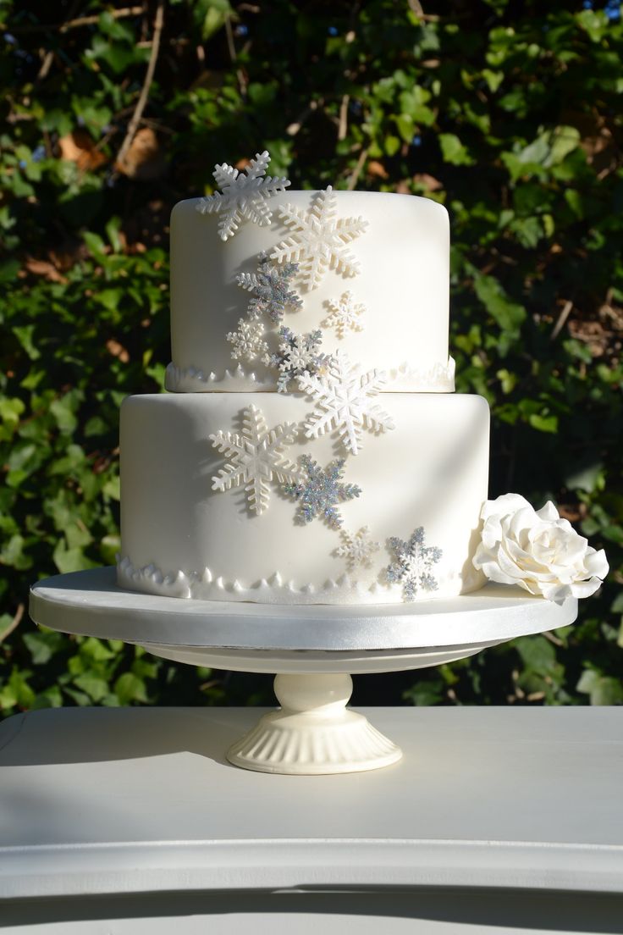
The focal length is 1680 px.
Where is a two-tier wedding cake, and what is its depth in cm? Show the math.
Location: (305, 407)
Edge pixels: (297, 602), (316, 190)
Apparent size = √((316 - 297)² + (602 - 190)²) = 412 px
Physical size ≈ 23.5 cm
Depth = focal length × physical size / apparent size = 1680 × 23.5 / 412 = 95.8 cm
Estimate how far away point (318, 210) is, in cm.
95.7
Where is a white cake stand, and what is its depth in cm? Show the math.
Location: (299, 654)
Edge pixels: (34, 620), (571, 620)
Apparent size = 571 - 34 = 537 px
Physical size ≈ 29.6 cm
Depth = focal length × physical size / apparent size = 1680 × 29.6 / 537 = 92.6 cm
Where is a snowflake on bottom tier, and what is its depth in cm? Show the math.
Location: (255, 457)
Edge pixels: (250, 506), (261, 410)
Apparent size = √((261 - 250)² + (506 - 410)²) = 97 px
Physical size ≈ 5.5 cm
Depth = focal length × physical size / apparent size = 1680 × 5.5 / 97 = 95.3 cm
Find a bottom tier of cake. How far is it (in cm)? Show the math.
Location: (300, 500)
Edge pixels: (124, 500), (485, 500)
Apparent size = 485 - 124 = 361 px
Physical size ≈ 20.4 cm
Depth = focal length × physical size / apparent size = 1680 × 20.4 / 361 = 94.9 cm
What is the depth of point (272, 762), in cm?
98.8
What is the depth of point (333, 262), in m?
0.959
